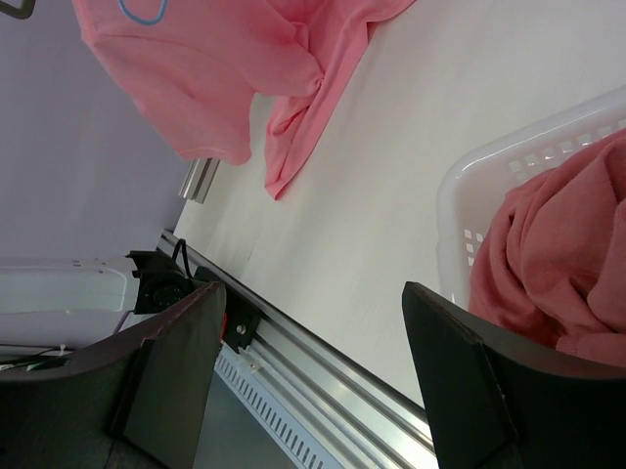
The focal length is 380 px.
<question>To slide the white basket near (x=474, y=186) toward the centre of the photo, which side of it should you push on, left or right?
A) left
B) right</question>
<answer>B)</answer>
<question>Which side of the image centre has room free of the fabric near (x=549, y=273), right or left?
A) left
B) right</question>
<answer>A)</answer>
